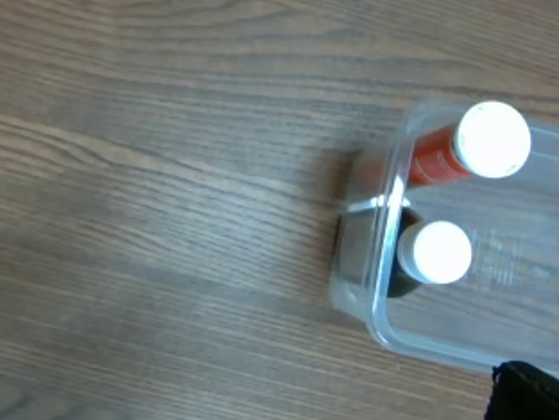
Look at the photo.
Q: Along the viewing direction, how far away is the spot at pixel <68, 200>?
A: approx. 35.4 cm
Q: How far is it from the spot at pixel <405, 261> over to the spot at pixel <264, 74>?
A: approx. 16.7 cm
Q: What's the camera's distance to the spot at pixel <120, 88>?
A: approx. 36.6 cm
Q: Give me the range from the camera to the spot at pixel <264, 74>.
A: approx. 39.1 cm
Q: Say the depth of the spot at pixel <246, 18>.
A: approx. 39.0 cm
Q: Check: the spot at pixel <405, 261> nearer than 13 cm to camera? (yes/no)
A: no
